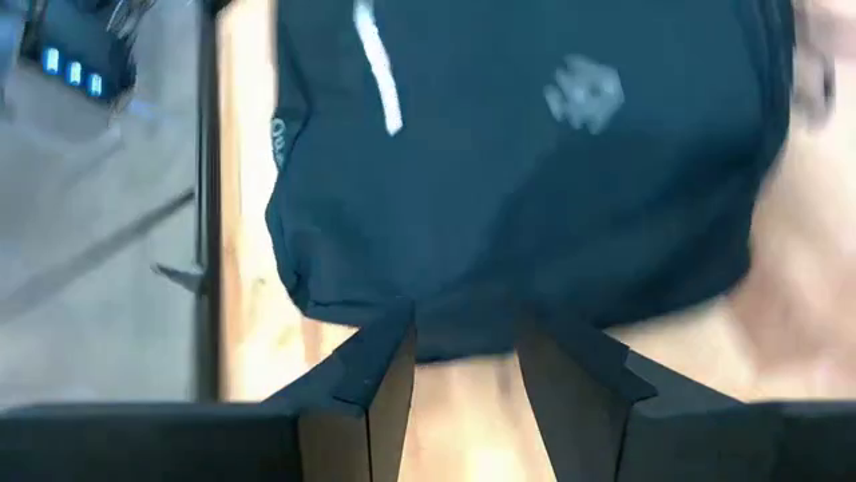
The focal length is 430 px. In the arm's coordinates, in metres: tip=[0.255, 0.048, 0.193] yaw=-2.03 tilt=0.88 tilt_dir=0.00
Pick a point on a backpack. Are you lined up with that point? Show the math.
Backpack: pixel (578, 221)
Going straight down, the gripper lands at: (598, 387)
Error right in the image ~ 0.016 m, ignoring height (the point only appears left of the landing spot because of the viewpoint)
Error up in the image ~ 0.068 m
Image right, in the arm's axes = (cos(yaw), sin(yaw)) = (cos(-2.03), sin(-2.03)) = (-0.443, -0.896)
Image up, in the arm's axes = (-sin(yaw), cos(yaw)) = (0.896, -0.443)
Move = error right * image right + error up * image up = 0.016 * (-0.443, -0.896) + 0.068 * (0.896, -0.443) = (0.054, -0.044) m
Target = tip + move = (0.255, 0.048) + (0.054, -0.044) = (0.309, 0.004) m
Distance to move = sqrt(0.054**2 + (-0.044)**2) = 0.070 m
Lined up (within 0.02 m)? 0.070 >= 0.02, so no
